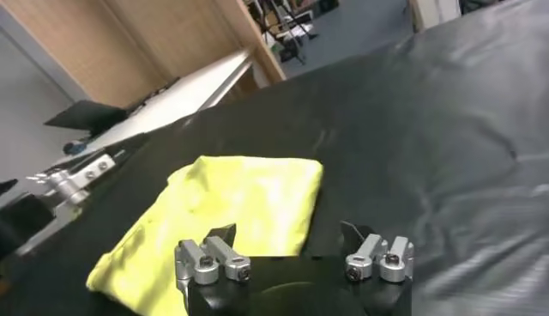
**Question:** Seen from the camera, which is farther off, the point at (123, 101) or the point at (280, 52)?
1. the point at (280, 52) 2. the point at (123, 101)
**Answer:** 1. the point at (280, 52)

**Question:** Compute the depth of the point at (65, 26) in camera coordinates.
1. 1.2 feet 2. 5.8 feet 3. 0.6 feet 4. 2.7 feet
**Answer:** 2. 5.8 feet

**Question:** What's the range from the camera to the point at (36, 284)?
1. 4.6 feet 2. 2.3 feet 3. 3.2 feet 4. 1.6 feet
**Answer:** 4. 1.6 feet

